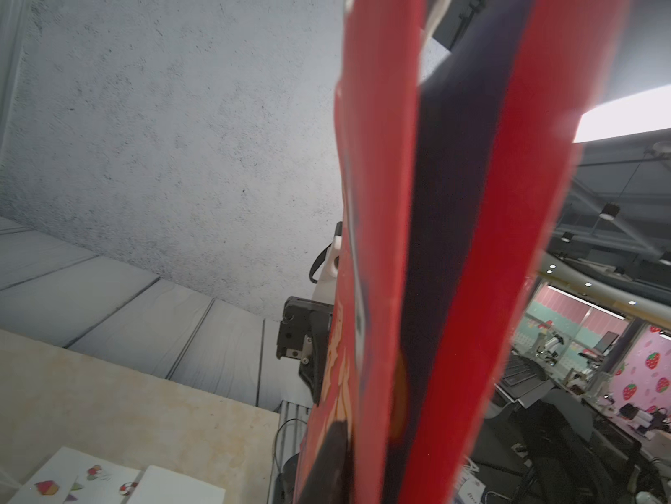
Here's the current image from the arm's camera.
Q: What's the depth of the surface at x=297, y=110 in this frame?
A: Maybe 63.0 cm.
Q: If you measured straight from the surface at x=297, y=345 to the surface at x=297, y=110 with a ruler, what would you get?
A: Approximately 51.1 cm.
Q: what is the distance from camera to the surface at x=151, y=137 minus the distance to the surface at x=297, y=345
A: Around 34.5 cm deeper.
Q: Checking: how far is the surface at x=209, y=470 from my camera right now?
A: It's 53.7 cm away.
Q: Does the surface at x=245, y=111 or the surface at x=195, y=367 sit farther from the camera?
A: The surface at x=195, y=367 is further away.
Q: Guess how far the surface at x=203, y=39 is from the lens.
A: The depth is 59.3 cm.
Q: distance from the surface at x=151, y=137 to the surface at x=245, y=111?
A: Estimated: 19.9 cm.
